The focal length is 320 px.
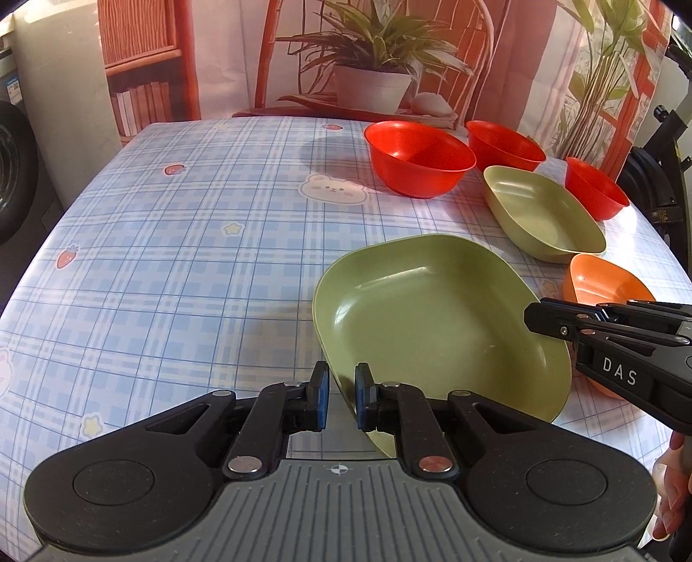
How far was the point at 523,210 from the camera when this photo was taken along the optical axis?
33.5cm

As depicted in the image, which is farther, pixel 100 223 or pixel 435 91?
pixel 435 91

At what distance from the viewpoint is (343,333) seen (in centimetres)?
20.0

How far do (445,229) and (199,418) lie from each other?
28.3 centimetres

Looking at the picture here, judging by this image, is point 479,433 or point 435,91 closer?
point 479,433

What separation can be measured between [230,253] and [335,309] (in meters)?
0.112

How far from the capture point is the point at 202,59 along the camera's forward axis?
44.4 cm

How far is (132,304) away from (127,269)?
4.1 cm

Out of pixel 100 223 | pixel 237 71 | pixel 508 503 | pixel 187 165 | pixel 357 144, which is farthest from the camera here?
pixel 237 71

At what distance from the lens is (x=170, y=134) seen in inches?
16.21

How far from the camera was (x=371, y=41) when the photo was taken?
1.467 ft

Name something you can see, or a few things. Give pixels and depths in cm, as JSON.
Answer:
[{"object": "table", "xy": [181, 259], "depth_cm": 24.8}, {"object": "green plate", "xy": [437, 320], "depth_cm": 21.5}]

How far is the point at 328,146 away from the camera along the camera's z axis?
1.288ft

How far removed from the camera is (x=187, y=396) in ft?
0.583

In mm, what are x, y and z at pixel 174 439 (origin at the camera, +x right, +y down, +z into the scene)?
(-38, 35, 63)

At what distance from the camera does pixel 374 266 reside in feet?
0.710

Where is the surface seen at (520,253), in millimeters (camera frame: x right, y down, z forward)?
(184, -38, 290)

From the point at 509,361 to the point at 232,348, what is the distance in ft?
0.614
